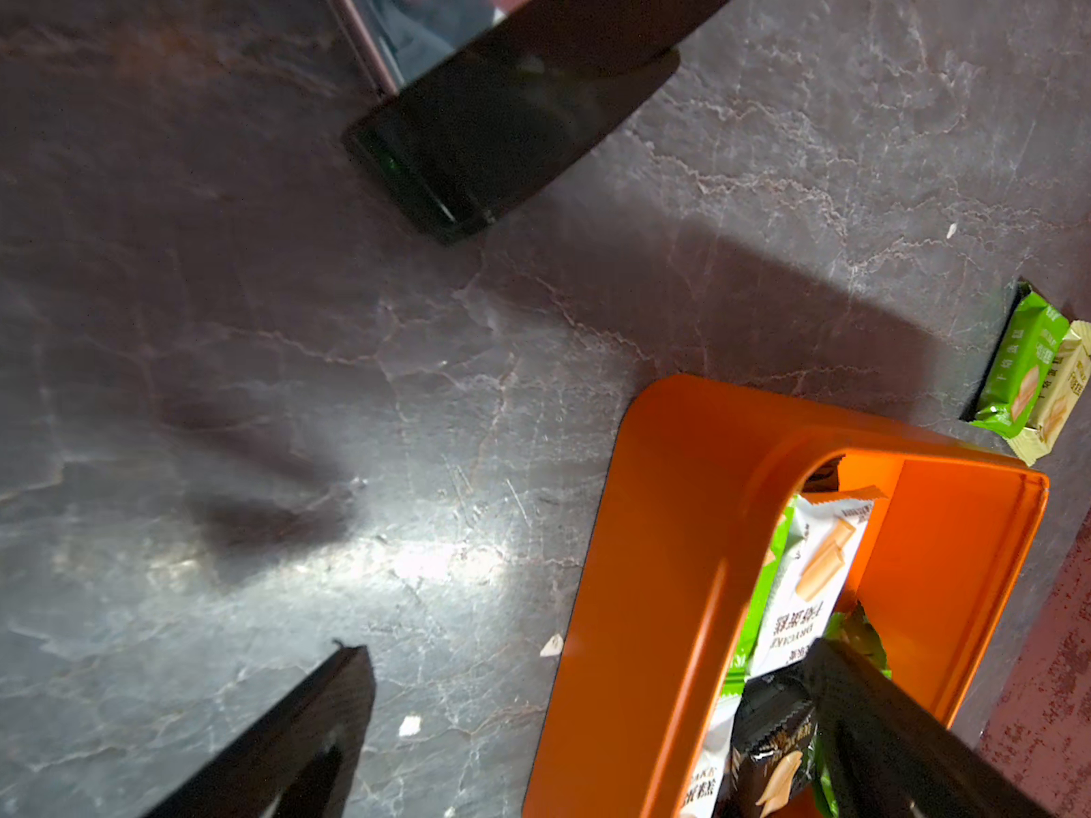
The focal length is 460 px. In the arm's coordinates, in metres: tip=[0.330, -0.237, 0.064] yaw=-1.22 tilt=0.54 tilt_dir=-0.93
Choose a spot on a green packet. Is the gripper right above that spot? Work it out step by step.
Green packet: at (1035, 330)
Where the gripper would land: (505, 533)
Gap right in the picture ~ 0.301 m
Gap up in the picture ~ 0.033 m
Picture right, in the arm's axes = (cos(yaw), sin(yaw)) = (cos(-1.22), sin(-1.22)) = (0.344, -0.939)
Picture up, in the arm's axes = (-sin(yaw), cos(yaw)) = (0.939, 0.344)
Move = gap right * picture right + gap up * picture up = 0.301 * (0.344, -0.939) + 0.033 * (0.939, 0.344) = (0.135, -0.271) m
Target = tip + move = (0.330, -0.237) + (0.135, -0.271) = (0.465, -0.508) m
Distance to move = sqrt(0.135**2 + (-0.271)**2) = 0.303 m
Lined up (within 0.02 m)? 0.303 >= 0.02, so no
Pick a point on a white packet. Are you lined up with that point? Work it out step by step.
White packet: at (830, 523)
Where the gripper would land: (505, 533)
Gap right in the picture ~ 0.105 m
Gap up in the picture ~ -0.010 m (measured parallel to the ground, though from here the point appears above the landing spot)
Picture right, in the arm's axes = (cos(yaw), sin(yaw)) = (cos(-1.22), sin(-1.22)) = (0.344, -0.939)
Picture up, in the arm's axes = (-sin(yaw), cos(yaw)) = (0.939, 0.344)
Move = gap right * picture right + gap up * picture up = 0.105 * (0.344, -0.939) + (-0.010) * (0.939, 0.344) = (0.027, -0.102) m
Target = tip + move = (0.330, -0.237) + (0.027, -0.102) = (0.357, -0.339) m
Distance to move = sqrt(0.027**2 + (-0.102)**2) = 0.106 m
Lined up (within 0.02 m)? 0.106 >= 0.02, so no
